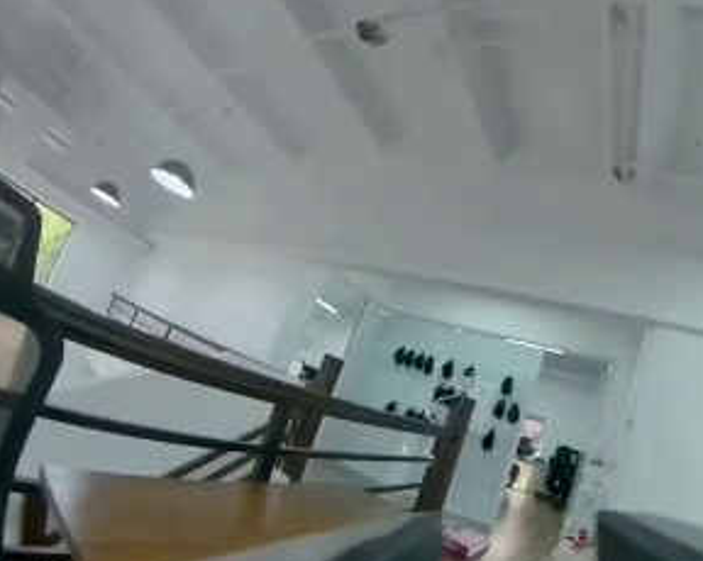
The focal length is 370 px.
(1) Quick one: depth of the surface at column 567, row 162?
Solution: 9.5 ft
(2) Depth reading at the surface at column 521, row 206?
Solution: 9.6 ft
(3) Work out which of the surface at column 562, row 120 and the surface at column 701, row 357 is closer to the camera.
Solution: The surface at column 701, row 357
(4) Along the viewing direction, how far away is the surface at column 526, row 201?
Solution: 9.6 ft
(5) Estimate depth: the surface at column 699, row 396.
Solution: 5.0 ft
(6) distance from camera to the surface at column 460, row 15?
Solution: 7.8 ft
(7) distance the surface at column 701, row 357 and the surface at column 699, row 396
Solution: 0.9 ft
